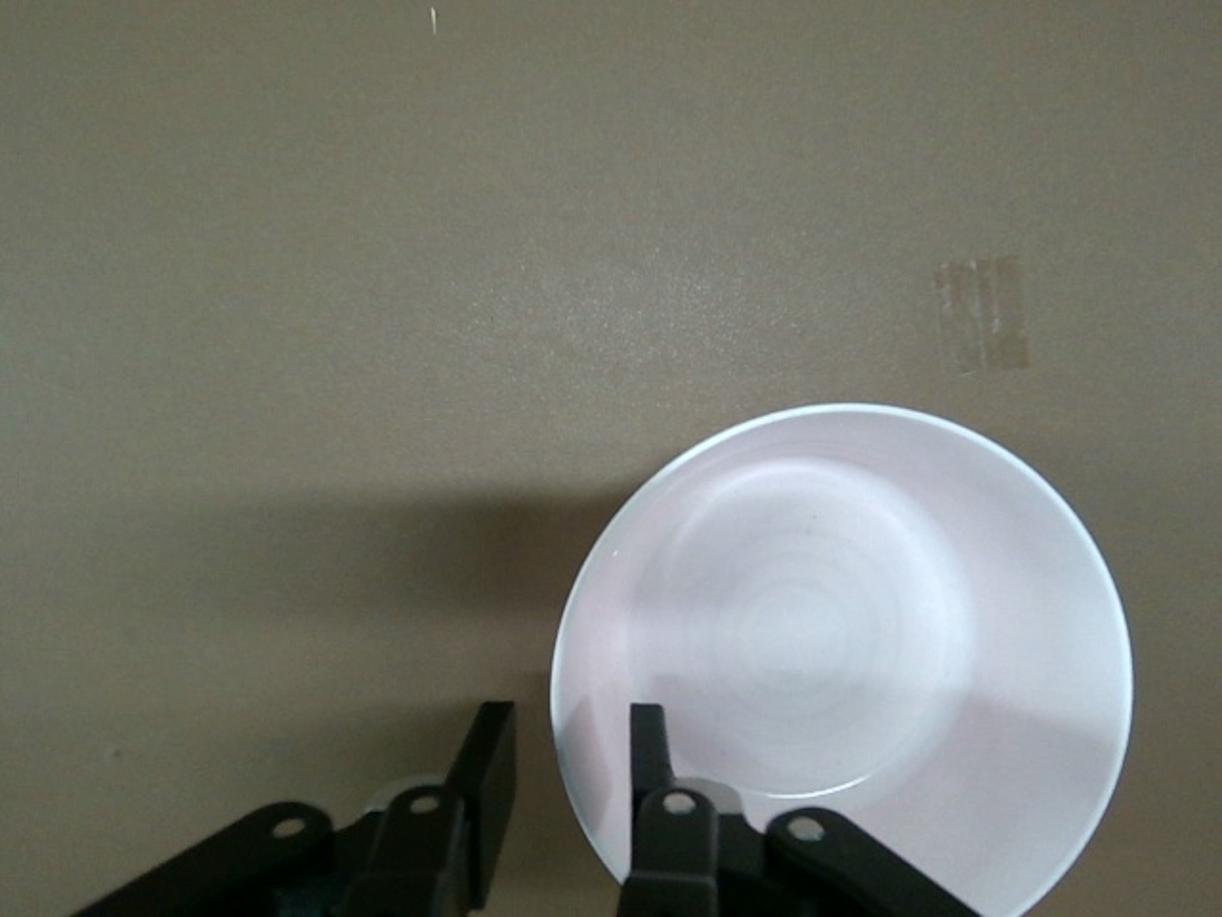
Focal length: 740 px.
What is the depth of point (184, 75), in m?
0.185
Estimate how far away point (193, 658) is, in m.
0.192
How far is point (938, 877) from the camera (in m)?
0.171
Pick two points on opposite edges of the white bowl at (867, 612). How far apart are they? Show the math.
True span: about 11.8 cm
Edges: (562, 625), (1131, 678)
Span in the image = sqrt((1131 - 562)^2 + (678 - 625)^2) = 571 px
